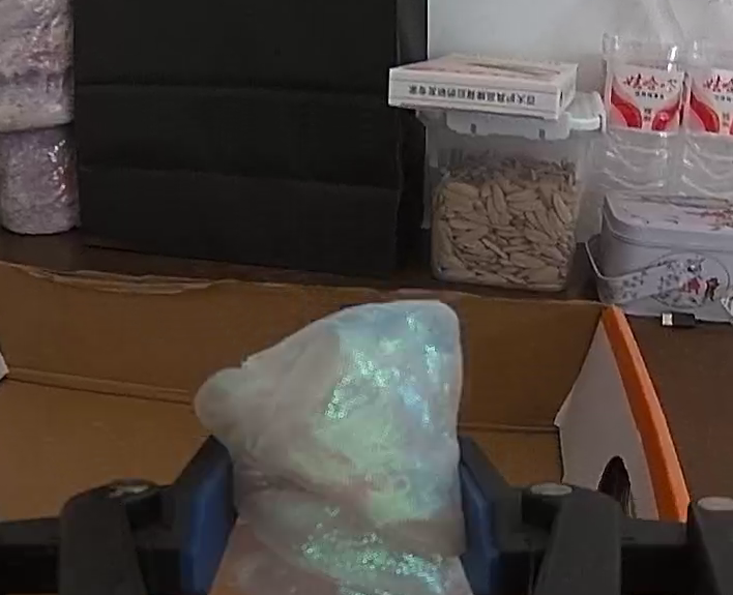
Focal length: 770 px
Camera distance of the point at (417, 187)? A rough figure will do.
approximately 0.54 metres
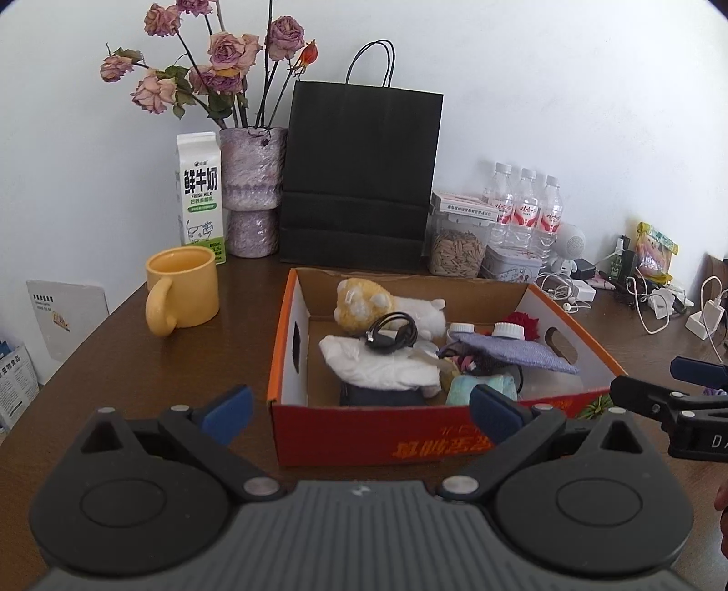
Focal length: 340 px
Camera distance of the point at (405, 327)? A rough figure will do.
approximately 0.32 metres
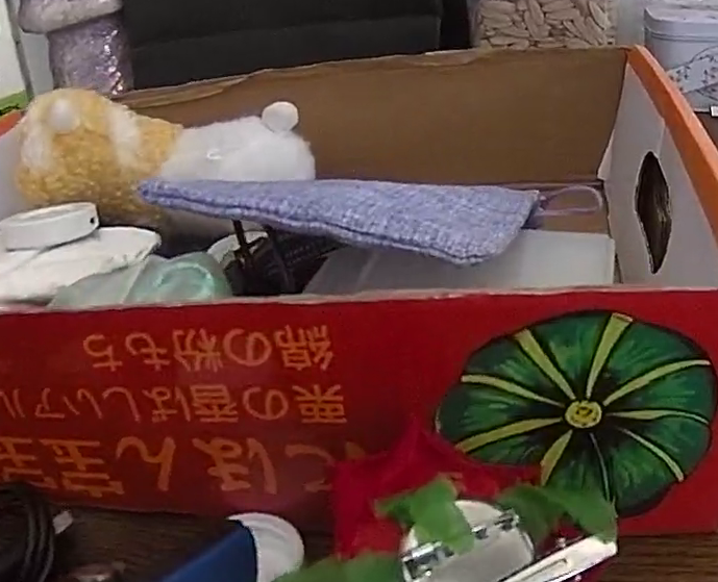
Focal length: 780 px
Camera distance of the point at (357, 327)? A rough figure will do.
approximately 0.15 metres
